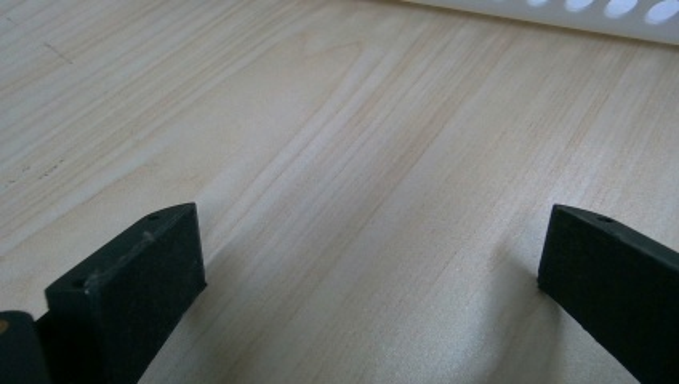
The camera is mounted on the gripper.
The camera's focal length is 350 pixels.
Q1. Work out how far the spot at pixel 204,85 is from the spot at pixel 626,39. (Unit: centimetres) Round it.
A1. 17

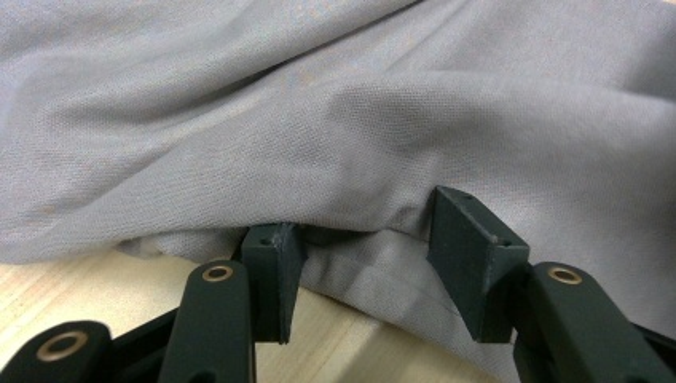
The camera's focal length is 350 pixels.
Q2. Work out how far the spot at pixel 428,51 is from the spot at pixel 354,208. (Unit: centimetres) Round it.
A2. 6

